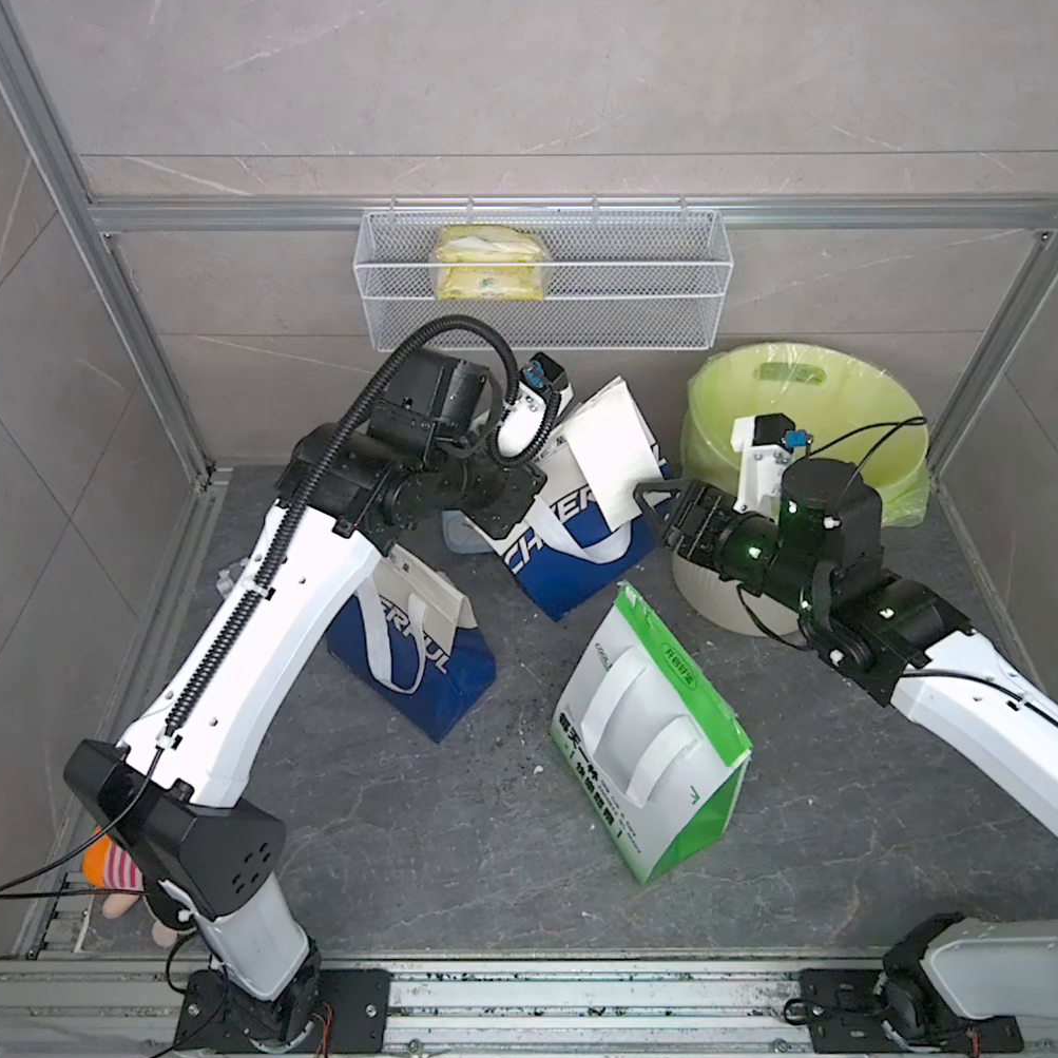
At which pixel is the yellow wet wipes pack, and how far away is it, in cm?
(474, 263), 88.8 cm
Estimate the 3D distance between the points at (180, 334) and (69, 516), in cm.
31.1
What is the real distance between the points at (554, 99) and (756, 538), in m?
0.553
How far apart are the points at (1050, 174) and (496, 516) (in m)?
0.821
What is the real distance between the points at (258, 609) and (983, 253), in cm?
100.5
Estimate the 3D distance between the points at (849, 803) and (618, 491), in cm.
47.6
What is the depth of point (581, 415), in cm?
70.5
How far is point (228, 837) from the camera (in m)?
0.441
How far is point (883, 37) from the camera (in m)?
0.803
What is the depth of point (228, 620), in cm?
44.6
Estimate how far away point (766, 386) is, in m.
0.972
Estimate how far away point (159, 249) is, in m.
0.986
